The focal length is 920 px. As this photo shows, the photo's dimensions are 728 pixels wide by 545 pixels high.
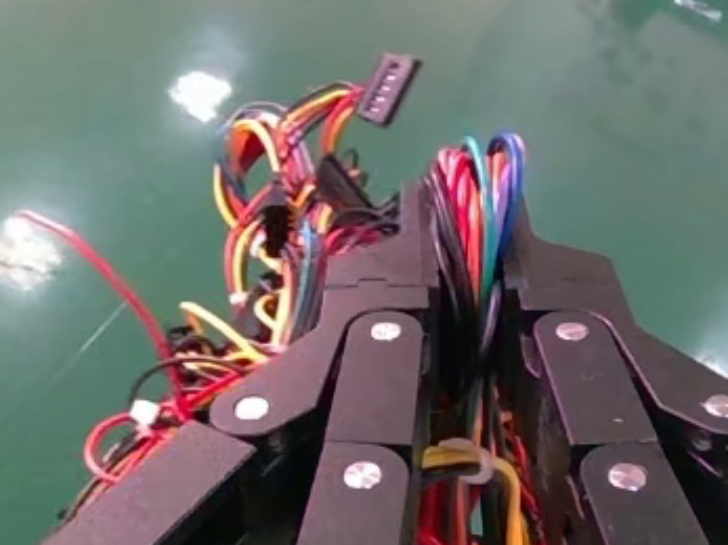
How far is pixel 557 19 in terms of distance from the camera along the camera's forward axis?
11.023 feet

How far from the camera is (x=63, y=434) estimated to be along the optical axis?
1347 mm

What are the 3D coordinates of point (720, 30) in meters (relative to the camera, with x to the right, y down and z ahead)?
(1.596, -1.083, 3.948)

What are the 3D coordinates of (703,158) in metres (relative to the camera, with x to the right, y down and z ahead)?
(1.146, -0.386, 3.013)

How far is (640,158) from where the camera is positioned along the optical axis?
283.9 centimetres

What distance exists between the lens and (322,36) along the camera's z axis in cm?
252.8

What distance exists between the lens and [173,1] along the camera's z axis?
2.360m

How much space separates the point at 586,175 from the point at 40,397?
68.52 inches

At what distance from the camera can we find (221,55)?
2.256 m

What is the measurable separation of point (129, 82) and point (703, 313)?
1.540 m

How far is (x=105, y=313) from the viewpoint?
152.6 centimetres

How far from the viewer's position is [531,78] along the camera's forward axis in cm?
291.8

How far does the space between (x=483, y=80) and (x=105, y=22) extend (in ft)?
3.822

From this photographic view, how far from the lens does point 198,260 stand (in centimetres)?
172.5

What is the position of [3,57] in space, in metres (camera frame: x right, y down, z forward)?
(-0.752, -0.451, 1.910)

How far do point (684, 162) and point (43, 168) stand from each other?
204.6 cm
